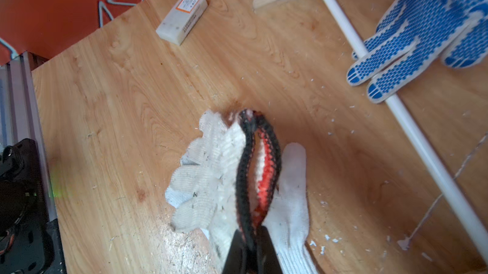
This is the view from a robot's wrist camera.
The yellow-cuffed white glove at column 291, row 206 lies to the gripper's right.
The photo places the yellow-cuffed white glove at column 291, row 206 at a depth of 23.6 centimetres.
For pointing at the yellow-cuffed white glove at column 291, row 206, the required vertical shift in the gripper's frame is down.
